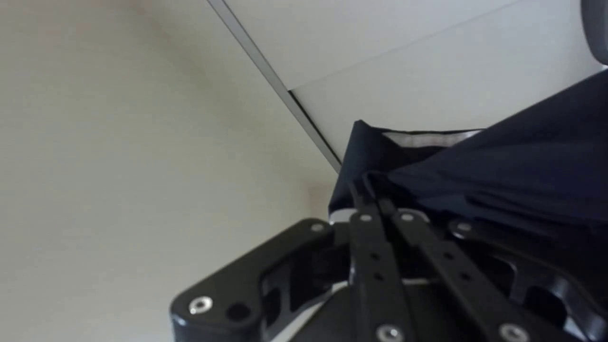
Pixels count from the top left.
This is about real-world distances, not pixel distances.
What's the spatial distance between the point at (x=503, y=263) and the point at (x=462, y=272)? 0.027 metres
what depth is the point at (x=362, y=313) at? The point at (x=362, y=313) sits about 0.075 metres away.
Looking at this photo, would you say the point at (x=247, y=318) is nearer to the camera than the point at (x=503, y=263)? Yes.
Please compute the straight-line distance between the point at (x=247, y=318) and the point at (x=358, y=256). They're about 0.034 metres apart.
